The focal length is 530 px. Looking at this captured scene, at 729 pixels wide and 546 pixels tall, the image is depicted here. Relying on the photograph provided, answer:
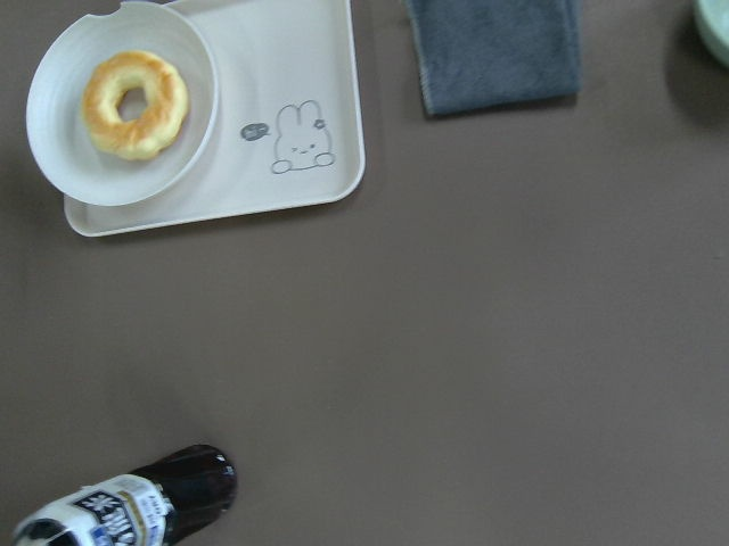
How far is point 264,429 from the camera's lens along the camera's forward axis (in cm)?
45.4

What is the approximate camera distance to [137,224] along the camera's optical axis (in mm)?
505

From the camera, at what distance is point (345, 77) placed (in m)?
0.466

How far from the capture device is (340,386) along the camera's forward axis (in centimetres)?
44.1

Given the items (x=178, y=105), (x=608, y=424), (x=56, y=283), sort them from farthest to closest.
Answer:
(x=56, y=283) > (x=178, y=105) > (x=608, y=424)

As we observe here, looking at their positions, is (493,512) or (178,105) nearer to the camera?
(493,512)

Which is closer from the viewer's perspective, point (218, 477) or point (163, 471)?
point (163, 471)

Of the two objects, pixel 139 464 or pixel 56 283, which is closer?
pixel 139 464

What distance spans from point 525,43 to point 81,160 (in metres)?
0.424

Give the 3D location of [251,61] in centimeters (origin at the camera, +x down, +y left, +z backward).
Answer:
(-19.6, 10.7, -49.2)

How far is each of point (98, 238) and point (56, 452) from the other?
0.692 ft

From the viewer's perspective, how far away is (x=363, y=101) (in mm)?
462

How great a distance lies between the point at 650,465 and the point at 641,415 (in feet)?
0.116

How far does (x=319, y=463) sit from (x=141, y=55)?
1.309 feet

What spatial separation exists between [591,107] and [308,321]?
28.8 centimetres

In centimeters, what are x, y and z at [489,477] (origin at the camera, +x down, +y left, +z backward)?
(15.8, -9.4, -40.4)

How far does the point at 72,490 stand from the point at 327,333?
0.295 m

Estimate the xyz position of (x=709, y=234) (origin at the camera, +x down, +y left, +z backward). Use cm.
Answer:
(-2.7, -24.9, -38.2)

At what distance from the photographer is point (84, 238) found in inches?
20.60

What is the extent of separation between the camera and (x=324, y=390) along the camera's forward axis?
0.444 m

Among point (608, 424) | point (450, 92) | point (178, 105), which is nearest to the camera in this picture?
point (608, 424)

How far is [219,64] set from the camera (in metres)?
0.500

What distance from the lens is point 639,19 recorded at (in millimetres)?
410
